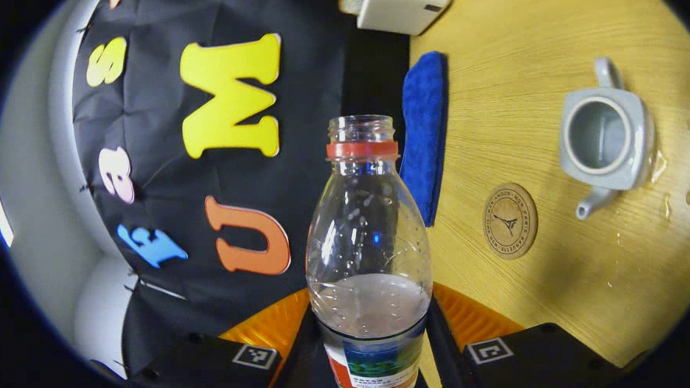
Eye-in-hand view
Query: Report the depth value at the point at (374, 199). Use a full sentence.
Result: The estimated depth of the point at (374, 199) from the camera is 9.5 cm.
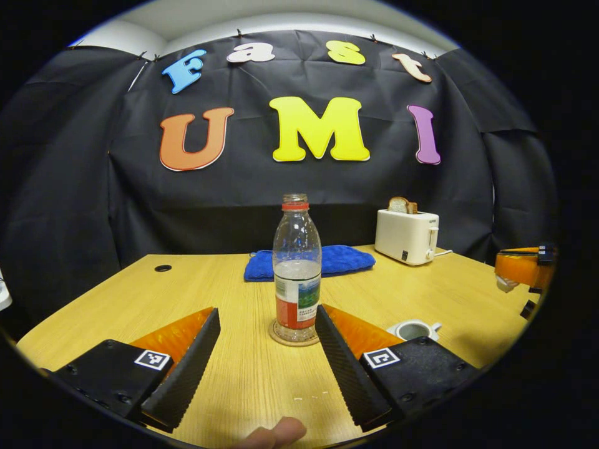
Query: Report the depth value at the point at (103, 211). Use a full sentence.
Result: The estimated depth of the point at (103, 211) from the camera is 42.8 cm.
